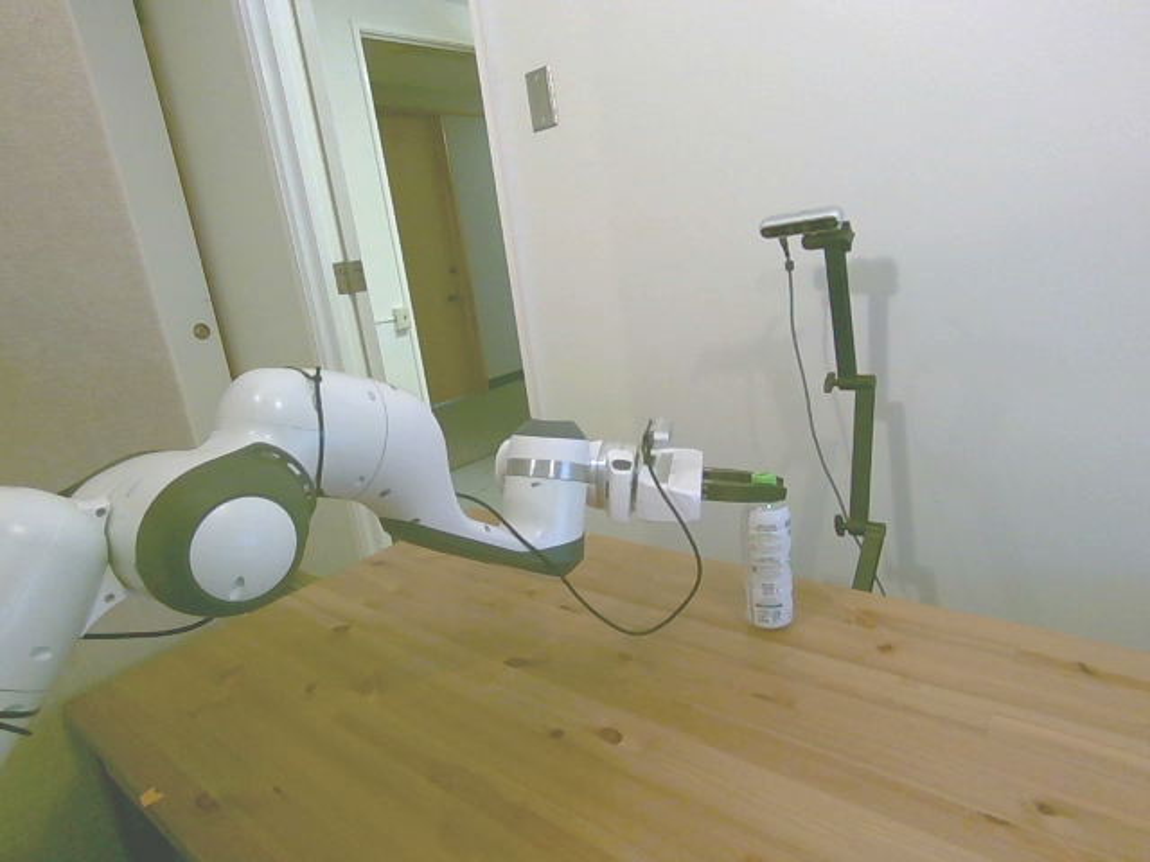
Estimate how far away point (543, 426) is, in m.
0.786
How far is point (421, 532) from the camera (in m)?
0.677
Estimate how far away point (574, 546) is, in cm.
77.7
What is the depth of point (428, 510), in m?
0.674
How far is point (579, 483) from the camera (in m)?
0.786
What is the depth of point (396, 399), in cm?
65.3
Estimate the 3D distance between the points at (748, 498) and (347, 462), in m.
0.464
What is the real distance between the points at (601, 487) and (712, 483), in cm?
13.2
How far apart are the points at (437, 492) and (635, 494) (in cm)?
23.6
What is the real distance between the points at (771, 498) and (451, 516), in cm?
38.2
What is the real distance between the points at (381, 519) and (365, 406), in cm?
11.4
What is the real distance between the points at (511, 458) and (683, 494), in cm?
19.5
